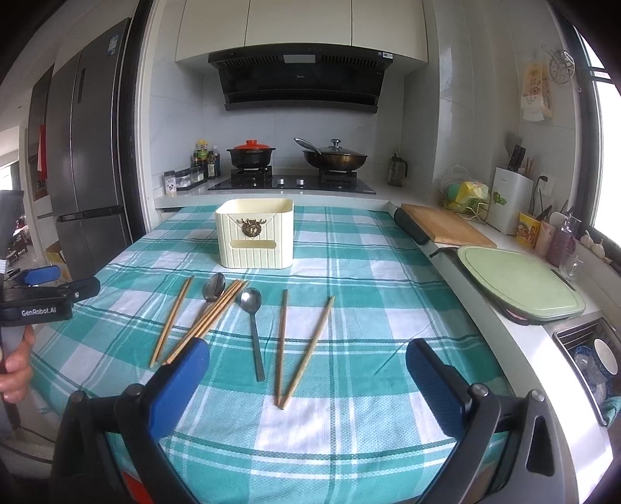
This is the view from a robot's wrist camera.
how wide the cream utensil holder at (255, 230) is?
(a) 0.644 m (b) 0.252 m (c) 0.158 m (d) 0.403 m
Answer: c
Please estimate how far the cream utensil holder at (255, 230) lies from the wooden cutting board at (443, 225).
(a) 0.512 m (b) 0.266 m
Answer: a
